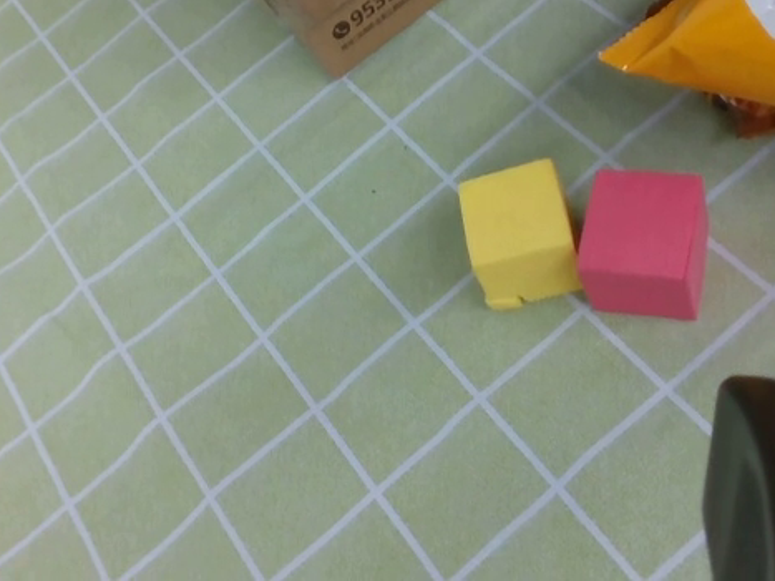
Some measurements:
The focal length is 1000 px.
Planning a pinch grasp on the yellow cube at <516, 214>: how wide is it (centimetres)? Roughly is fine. 4 cm
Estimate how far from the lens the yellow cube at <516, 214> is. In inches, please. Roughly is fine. 14 in
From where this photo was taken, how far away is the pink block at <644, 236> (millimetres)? 323 mm
